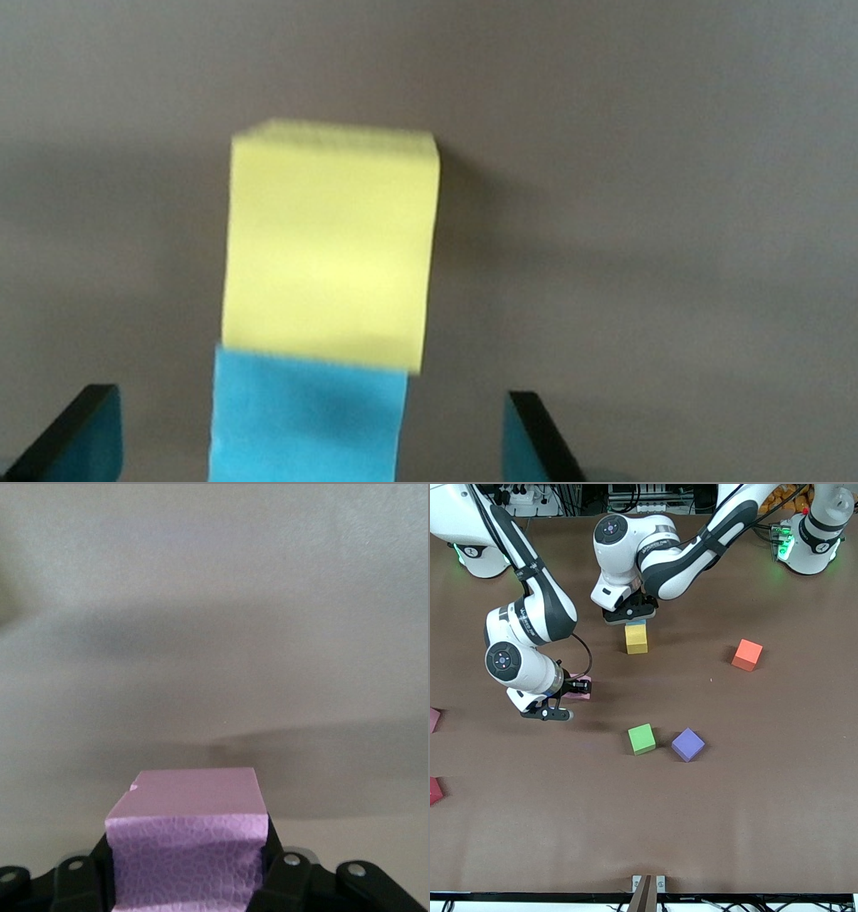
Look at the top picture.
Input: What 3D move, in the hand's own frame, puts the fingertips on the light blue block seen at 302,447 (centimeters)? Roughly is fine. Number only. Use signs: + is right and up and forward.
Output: [0, -2, 2]
